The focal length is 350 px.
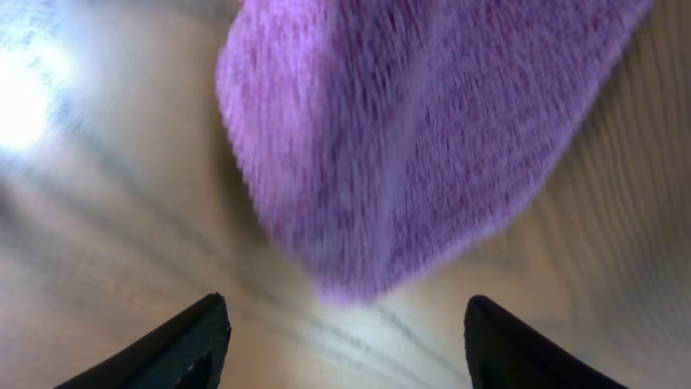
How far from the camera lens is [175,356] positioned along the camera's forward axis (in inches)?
2.73

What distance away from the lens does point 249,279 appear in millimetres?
123

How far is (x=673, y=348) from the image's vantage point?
299mm

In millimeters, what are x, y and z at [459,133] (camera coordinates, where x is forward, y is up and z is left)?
(95, 16, -32)

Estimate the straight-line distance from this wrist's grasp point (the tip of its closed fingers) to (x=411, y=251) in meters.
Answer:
0.028

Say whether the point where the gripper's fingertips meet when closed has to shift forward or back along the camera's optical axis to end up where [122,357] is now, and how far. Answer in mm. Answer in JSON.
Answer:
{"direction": "back", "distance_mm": 34}

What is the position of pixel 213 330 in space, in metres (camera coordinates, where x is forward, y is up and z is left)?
(0.087, -0.034, 0.032)

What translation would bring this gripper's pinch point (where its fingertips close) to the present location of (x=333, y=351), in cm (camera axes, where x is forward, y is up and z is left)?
(6.5, -3.8, 0.4)

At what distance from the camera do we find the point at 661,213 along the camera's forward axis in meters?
0.181

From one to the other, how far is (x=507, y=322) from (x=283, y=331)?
0.318 feet

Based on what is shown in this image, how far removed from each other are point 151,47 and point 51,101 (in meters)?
0.026

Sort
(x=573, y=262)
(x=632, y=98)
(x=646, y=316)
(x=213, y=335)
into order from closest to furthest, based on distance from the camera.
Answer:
(x=213, y=335) → (x=632, y=98) → (x=573, y=262) → (x=646, y=316)

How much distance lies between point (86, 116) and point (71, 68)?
11 millimetres

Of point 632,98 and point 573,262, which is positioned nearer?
point 632,98

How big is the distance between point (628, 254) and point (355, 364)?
0.163m

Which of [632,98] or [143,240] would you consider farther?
[632,98]

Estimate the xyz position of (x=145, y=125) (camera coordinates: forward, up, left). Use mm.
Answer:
(87, 17, 49)

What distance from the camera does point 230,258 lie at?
0.116 m

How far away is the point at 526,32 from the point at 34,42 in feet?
0.368

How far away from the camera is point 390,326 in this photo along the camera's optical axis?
0.163m

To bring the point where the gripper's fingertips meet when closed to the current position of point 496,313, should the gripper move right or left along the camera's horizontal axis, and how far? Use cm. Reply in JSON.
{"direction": "right", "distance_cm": 3.4}

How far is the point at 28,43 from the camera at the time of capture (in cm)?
7.2

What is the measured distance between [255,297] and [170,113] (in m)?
0.072

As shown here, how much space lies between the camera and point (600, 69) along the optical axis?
9.6 centimetres

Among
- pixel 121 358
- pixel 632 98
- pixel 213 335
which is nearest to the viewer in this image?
pixel 121 358

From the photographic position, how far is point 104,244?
10.0 cm

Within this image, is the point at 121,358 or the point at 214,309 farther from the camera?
the point at 214,309
